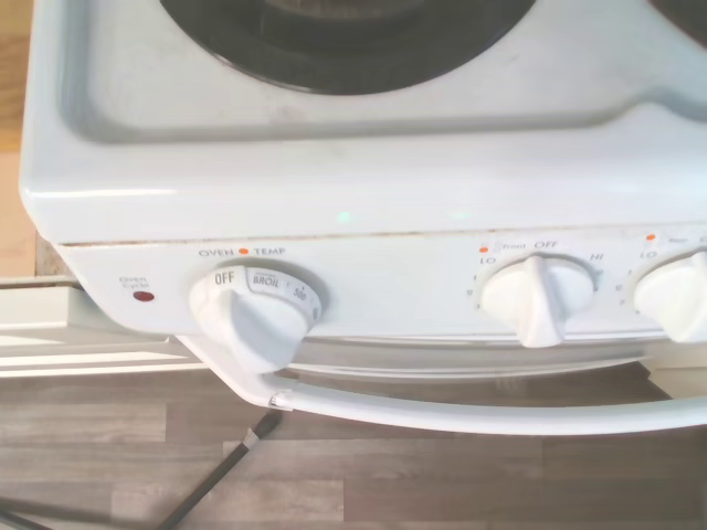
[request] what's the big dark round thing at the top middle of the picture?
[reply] it's a stove burner.
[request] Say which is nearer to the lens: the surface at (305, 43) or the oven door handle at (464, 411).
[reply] surface at (305, 43)
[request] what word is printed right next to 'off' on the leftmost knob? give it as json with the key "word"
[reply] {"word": "BROIL"}
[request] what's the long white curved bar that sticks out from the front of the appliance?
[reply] it's the oven door handle.
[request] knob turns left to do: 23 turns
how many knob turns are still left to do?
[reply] there are 23 turns left to do.
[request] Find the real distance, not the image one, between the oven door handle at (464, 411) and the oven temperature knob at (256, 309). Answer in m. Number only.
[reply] 0.151
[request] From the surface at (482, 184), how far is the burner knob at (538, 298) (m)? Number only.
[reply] 0.065
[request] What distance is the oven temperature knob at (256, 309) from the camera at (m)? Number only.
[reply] 0.323
